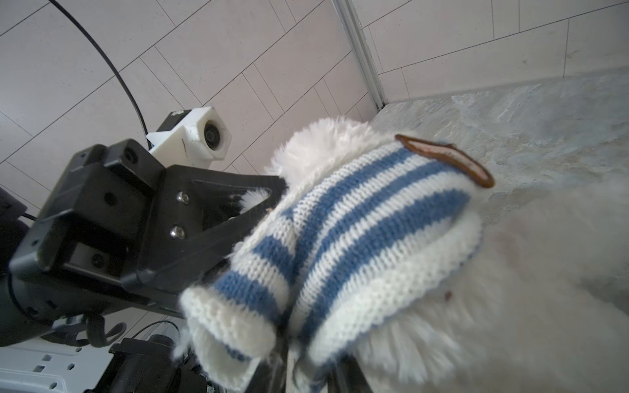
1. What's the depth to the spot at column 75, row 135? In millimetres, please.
Roughly 435 mm
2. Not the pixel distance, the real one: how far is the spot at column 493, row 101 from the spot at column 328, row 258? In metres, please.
Roughly 0.536 m
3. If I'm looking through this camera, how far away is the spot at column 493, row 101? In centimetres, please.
Roughly 41.8 cm
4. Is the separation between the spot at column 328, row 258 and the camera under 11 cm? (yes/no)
Yes
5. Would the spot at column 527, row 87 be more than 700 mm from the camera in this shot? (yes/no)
No
